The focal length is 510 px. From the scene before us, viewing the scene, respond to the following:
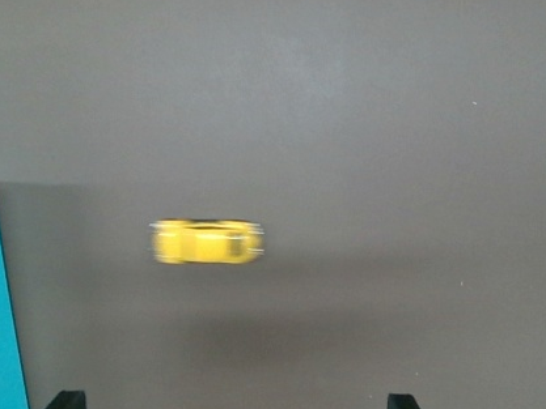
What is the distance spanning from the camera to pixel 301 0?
20.77 inches

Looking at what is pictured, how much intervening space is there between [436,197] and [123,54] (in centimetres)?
36.7

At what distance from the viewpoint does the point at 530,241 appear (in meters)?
0.551

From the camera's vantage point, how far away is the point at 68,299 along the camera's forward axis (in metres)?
0.565

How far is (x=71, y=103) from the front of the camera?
54.2 cm

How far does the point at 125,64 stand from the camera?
53.7cm

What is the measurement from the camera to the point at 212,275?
1.837 feet

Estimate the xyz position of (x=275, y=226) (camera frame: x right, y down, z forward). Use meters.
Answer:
(0.003, 0.024, 0.553)

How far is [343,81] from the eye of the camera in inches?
21.09

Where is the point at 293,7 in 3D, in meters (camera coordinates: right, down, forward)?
(0.022, -0.205, 0.528)

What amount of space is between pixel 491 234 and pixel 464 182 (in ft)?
0.215

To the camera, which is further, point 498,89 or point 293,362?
point 293,362

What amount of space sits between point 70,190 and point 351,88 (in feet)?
1.060

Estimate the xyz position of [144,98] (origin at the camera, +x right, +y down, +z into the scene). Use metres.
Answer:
(-0.137, -0.113, 0.541)

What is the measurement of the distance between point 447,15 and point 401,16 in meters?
0.048

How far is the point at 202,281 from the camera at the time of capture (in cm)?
56.1

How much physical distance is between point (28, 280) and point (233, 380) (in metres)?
0.257

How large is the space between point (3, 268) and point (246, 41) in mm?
362

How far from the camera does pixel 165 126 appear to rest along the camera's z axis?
543mm

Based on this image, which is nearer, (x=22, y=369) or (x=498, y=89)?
(x=498, y=89)
